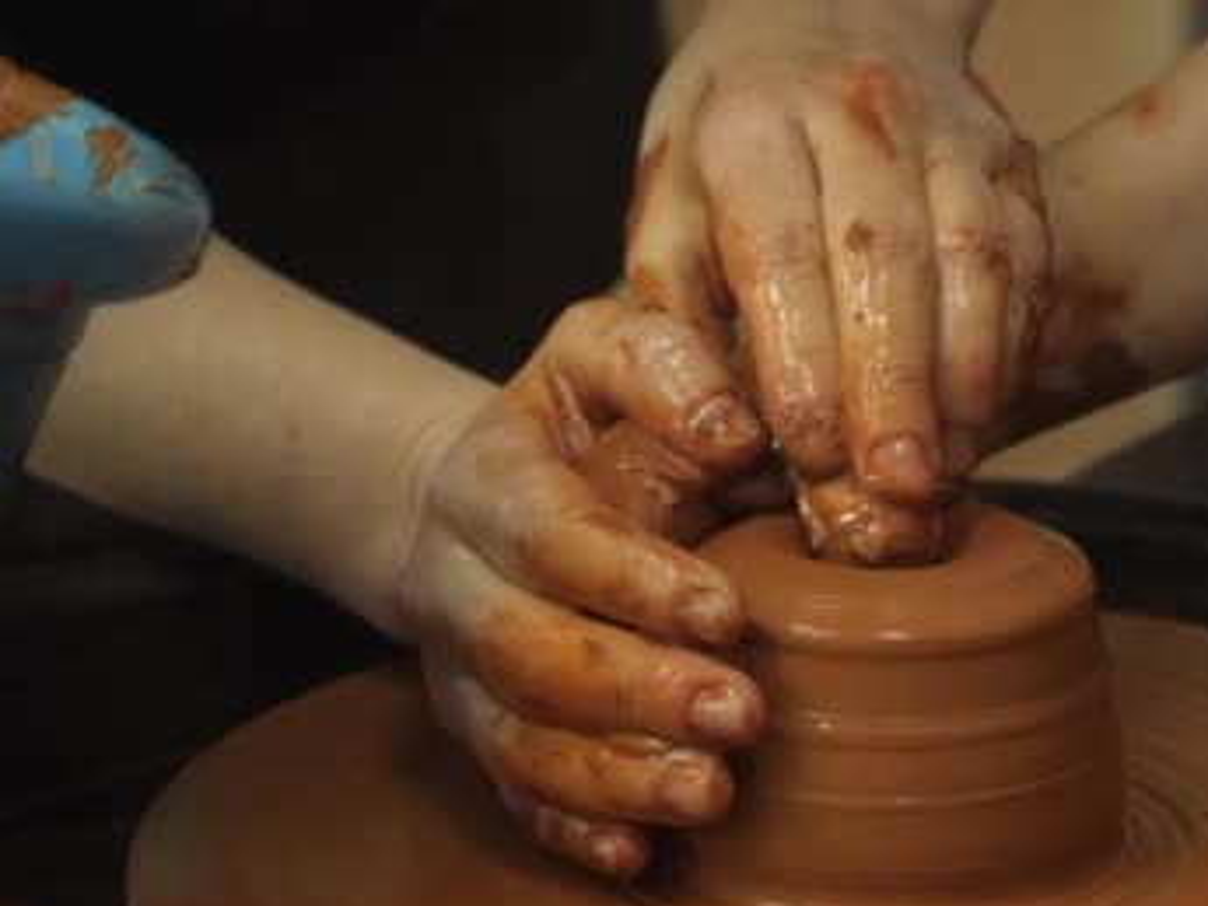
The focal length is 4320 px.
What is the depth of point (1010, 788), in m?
1.025
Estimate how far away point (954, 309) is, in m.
1.047
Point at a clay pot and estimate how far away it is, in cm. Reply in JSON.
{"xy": [915, 725], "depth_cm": 101.0}
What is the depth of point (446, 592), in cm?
105.4
